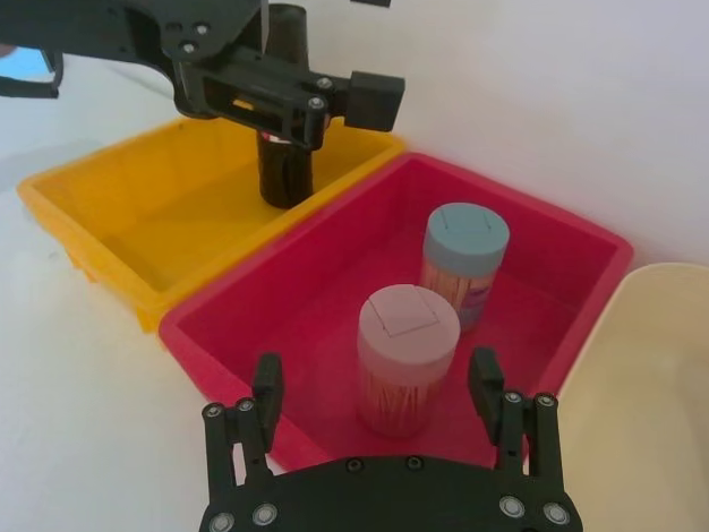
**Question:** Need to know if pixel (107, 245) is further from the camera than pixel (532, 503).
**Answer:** Yep

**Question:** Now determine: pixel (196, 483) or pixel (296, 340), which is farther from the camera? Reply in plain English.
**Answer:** Pixel (296, 340) is deeper.

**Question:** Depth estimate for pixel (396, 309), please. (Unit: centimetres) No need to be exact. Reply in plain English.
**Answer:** 22 cm, roughly.

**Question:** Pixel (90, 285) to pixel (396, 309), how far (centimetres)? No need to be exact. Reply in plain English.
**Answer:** I get 25 cm.

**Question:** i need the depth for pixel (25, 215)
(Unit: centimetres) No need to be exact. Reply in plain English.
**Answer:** Somewhere near 38 cm.

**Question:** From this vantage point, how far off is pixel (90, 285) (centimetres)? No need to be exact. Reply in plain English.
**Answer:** I'd say 33 cm.

